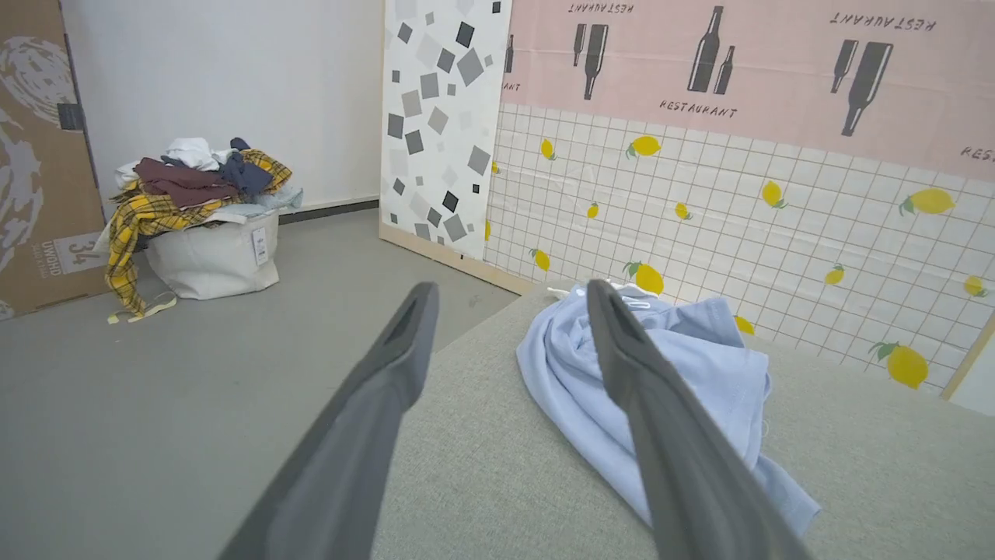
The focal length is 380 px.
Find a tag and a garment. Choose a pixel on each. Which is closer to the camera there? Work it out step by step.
Tag: at (257, 232), depth ~ 113.0 cm
Garment: at (191, 185), depth ~ 98.8 cm
Comparison: 98.8 < 113.0
Answer: garment
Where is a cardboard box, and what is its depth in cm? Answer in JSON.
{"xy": [71, 277], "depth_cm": 103.2}
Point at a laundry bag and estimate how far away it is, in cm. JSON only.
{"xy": [212, 261], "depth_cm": 109.1}
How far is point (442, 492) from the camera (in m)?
0.277
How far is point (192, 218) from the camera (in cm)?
100.2
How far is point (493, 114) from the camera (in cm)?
119.5
